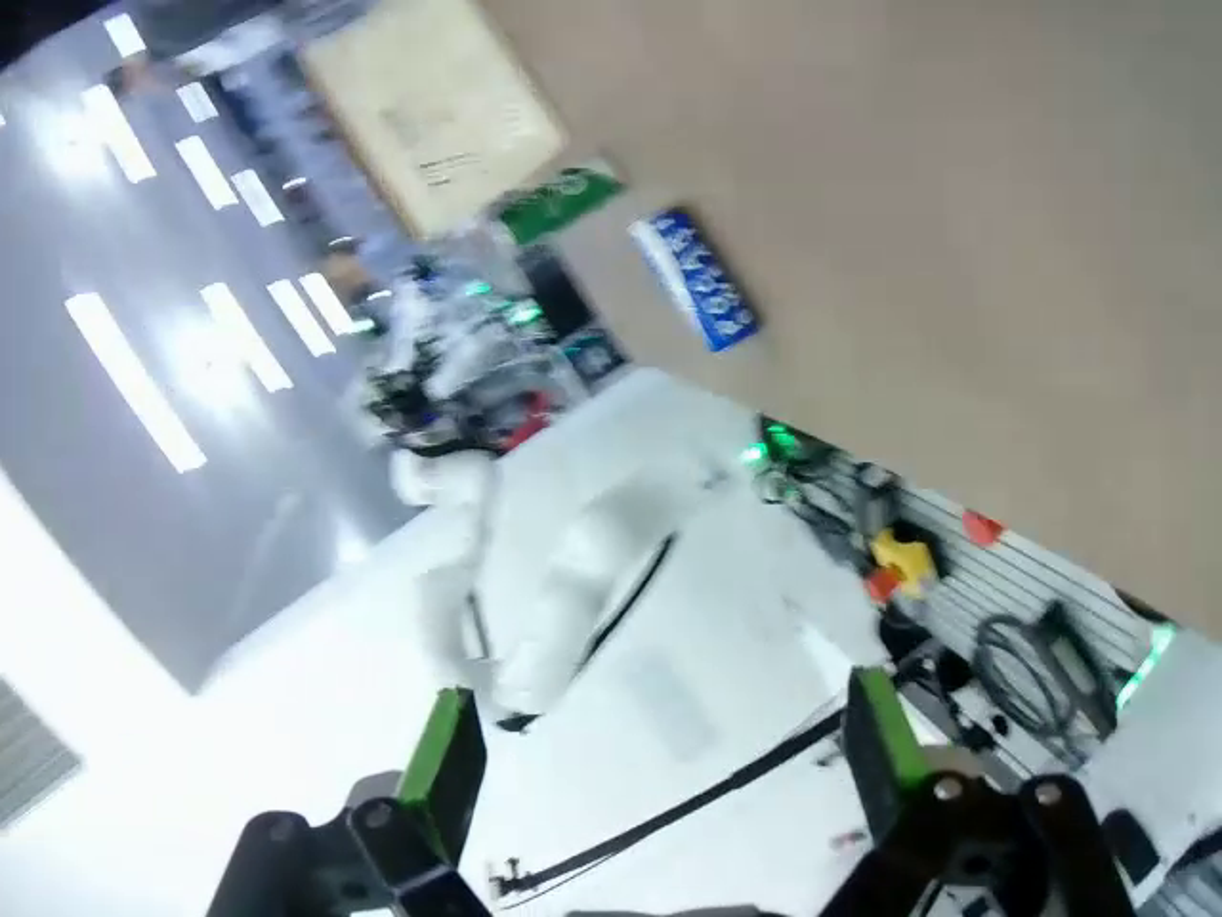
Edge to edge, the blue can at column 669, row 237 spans 53mm.
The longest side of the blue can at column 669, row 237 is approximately 133mm.
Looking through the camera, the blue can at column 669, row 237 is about 568mm away.
